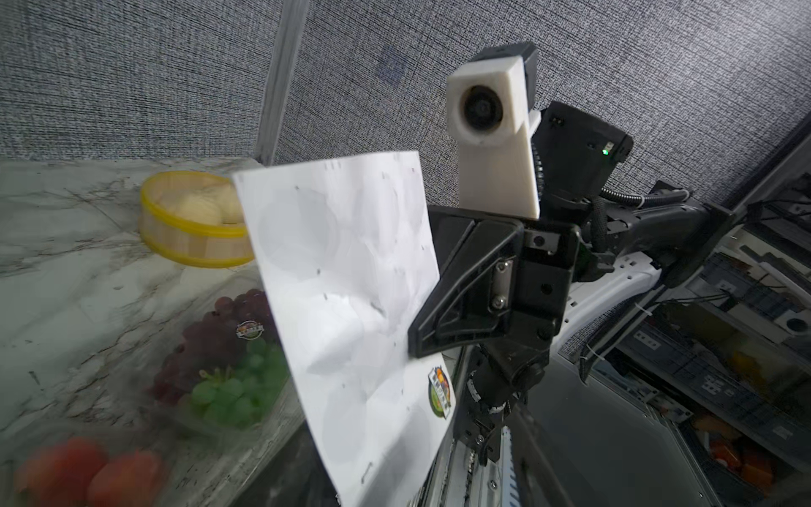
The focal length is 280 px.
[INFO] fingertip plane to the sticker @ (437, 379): 3.2 cm
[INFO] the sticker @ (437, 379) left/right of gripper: Right
